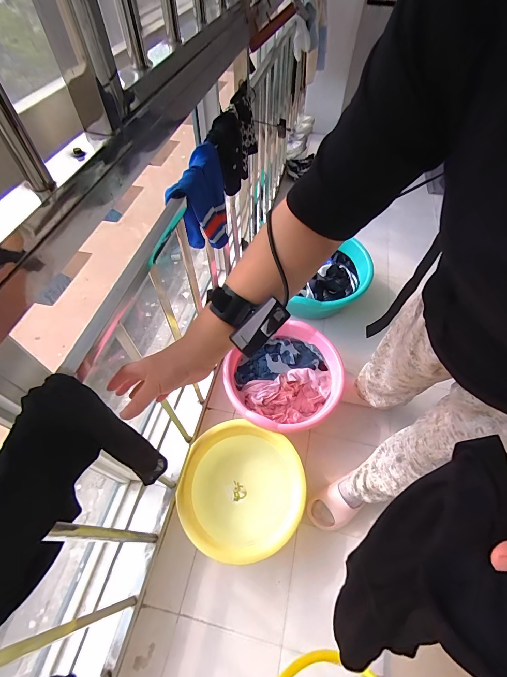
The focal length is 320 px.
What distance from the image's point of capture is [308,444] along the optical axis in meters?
1.188

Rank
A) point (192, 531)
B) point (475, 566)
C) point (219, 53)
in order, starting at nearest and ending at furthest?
point (475, 566), point (219, 53), point (192, 531)

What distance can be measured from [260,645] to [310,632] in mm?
151

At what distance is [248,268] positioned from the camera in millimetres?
372

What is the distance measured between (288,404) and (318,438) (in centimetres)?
17.4

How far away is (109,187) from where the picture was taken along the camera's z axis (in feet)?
1.244

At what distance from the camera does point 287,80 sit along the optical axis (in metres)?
1.453

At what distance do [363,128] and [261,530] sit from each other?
3.559 ft

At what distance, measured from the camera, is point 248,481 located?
1.109 meters

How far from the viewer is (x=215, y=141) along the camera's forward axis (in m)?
0.740

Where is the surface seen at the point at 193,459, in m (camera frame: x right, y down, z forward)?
(-0.187, 0.378, 1.014)

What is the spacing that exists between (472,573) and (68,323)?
1.448 metres

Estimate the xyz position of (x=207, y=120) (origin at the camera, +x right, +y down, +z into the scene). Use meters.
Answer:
(-0.159, -0.750, 1.050)

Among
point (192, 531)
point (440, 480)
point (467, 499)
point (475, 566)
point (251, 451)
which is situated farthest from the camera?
point (251, 451)

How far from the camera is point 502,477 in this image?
0.246 meters

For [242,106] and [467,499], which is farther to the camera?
[242,106]

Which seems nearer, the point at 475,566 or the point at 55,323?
the point at 475,566

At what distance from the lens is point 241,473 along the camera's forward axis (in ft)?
3.690

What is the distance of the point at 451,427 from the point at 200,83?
78.3cm

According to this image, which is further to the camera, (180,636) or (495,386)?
(180,636)

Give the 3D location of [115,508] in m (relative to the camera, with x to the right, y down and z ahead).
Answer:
(-0.396, 0.486, 0.939)

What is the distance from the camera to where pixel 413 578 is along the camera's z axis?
40.3 cm

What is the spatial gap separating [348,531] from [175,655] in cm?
59.6
